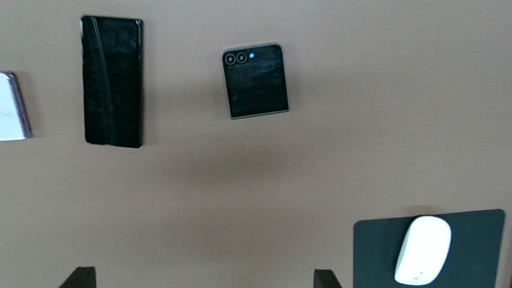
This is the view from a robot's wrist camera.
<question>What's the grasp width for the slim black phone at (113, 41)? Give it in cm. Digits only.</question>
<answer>7.3</answer>
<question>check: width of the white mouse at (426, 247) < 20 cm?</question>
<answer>yep</answer>
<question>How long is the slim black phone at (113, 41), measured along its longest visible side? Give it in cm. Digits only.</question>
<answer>15.5</answer>
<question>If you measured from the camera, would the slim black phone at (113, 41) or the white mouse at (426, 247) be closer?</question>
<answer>slim black phone</answer>
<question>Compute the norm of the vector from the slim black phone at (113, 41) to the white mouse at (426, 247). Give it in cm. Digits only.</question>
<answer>48.3</answer>
